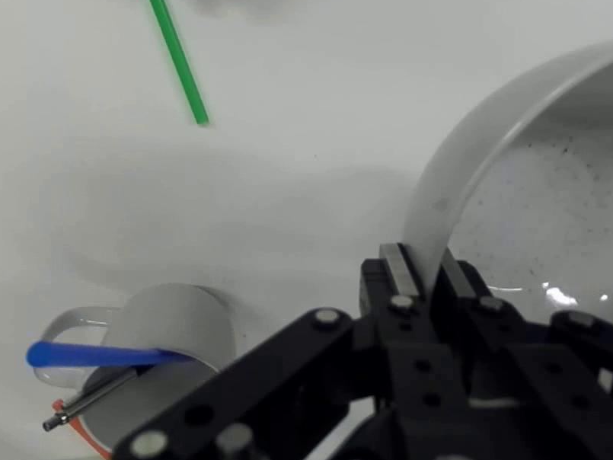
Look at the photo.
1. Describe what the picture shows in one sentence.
A black gripper holds the rim of a pale bowl-like container on a white surface, near a grey mug with a blue stick and a metallic pen-like item in it, and a green stick lies farther off.
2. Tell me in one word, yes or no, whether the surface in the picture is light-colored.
Yes
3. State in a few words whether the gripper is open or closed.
Closed on the container's rim
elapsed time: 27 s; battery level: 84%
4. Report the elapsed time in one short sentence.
The elapsed time is 27 s.
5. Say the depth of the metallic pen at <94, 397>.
29.8cm, roughly.
